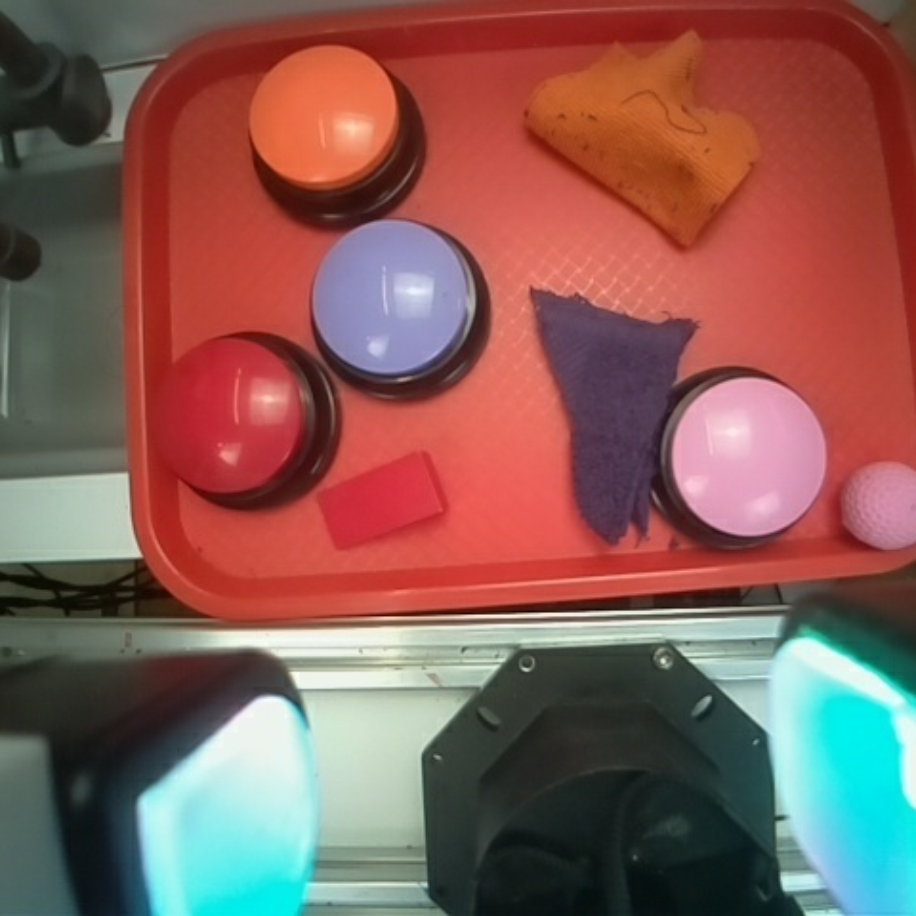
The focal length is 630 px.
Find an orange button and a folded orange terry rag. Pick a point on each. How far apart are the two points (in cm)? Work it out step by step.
Orange button: pixel (329, 119), depth ~ 28.6 cm
Folded orange terry rag: pixel (649, 130), depth ~ 27.8 cm
Gap in the image plane ~ 14.8 cm
Depth gap = 28.6 - 27.8 = 0.8 cm
Distance = sqrt(gap in the image plane**2 + depth gap**2) = sqrt(14.8**2 + 0.8**2) = 14.8 cm
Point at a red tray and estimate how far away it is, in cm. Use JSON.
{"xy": [861, 231], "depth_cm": 32.5}
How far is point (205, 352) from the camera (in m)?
0.29
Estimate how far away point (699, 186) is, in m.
0.28
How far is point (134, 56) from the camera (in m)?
0.33
